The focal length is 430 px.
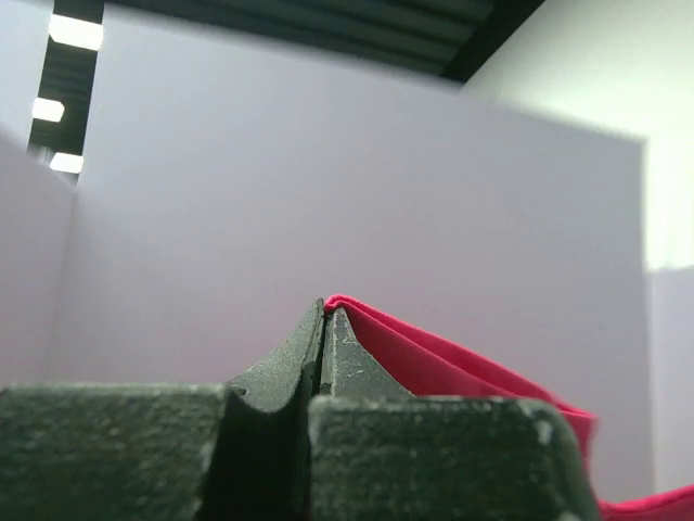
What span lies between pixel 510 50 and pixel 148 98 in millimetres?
1794

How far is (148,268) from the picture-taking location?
736 mm

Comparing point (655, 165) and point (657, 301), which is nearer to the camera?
point (657, 301)

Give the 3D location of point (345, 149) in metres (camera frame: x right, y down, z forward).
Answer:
(0.000, -0.228, 0.849)

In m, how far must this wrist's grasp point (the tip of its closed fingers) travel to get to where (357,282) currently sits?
0.667

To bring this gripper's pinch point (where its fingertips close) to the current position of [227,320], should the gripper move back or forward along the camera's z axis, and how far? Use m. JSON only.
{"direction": "forward", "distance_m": 0.603}

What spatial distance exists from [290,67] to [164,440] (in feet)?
3.010

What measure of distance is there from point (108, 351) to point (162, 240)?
0.673ft

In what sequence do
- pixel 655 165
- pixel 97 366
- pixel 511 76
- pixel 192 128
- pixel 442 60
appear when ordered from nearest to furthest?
pixel 97 366 → pixel 192 128 → pixel 655 165 → pixel 511 76 → pixel 442 60

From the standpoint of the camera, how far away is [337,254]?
814 millimetres

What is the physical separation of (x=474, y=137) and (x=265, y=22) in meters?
1.554

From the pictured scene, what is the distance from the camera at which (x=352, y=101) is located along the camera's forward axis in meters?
0.869

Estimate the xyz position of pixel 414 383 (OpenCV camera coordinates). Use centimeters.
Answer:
(2.5, 4.3, 15.3)

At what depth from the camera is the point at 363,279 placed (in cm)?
81.9

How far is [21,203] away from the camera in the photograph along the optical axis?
595 millimetres

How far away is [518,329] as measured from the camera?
2.894 feet

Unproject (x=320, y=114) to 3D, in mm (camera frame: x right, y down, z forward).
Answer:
(-50, -298, 849)

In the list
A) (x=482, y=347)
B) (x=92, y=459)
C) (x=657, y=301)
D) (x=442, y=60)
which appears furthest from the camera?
(x=442, y=60)

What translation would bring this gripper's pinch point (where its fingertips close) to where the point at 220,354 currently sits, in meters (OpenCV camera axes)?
(-0.212, 0.142, 0.592)

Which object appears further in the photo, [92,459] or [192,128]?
[192,128]

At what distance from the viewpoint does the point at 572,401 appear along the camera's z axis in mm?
888

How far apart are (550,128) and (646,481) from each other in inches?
31.54

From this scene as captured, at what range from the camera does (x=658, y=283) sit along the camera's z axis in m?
0.969

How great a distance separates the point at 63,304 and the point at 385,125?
67.9 cm

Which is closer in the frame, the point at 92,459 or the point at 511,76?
the point at 92,459

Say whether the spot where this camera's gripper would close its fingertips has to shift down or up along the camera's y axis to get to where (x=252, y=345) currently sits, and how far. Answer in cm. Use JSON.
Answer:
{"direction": "down", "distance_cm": 12.9}

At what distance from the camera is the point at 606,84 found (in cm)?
142.0
